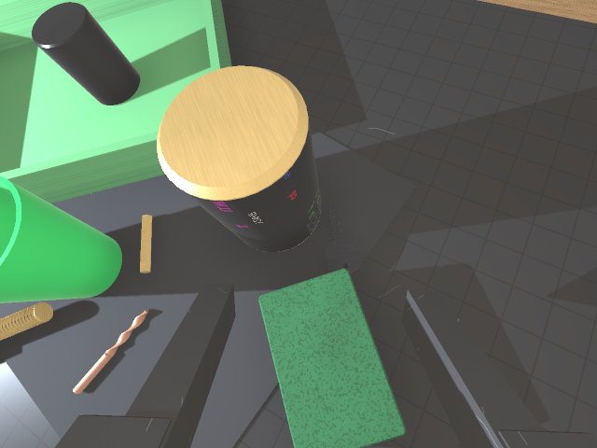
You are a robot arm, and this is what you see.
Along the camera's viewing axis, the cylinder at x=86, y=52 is 24 cm out.
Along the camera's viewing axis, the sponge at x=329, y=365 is 16 cm out.
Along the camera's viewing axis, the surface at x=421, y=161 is 23 cm out.
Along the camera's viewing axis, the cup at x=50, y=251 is 17 cm out.
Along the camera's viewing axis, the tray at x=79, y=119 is 29 cm out.
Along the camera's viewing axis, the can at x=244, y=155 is 13 cm out.
